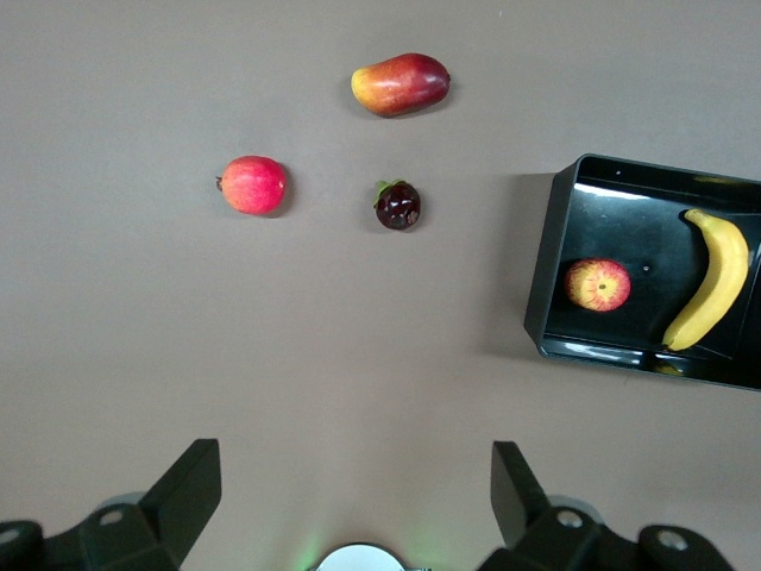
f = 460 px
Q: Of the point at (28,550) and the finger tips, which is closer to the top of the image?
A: the finger tips
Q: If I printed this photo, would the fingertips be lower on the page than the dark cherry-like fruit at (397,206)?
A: yes
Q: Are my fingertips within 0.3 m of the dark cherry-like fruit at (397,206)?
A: no
